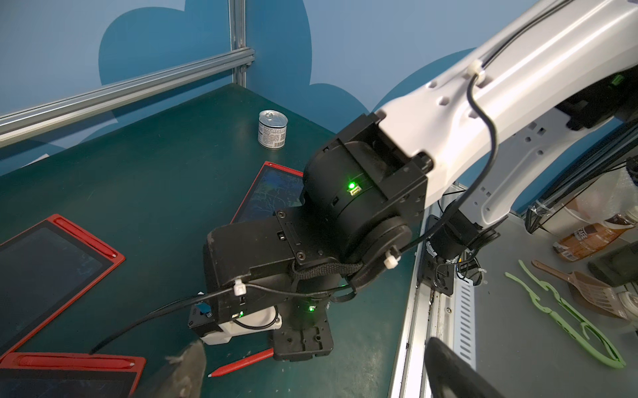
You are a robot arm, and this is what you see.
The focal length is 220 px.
Find: distance between gripper tips and the tablet at pixel (56, 260).
A. 42.5 cm B. 65.8 cm

A.

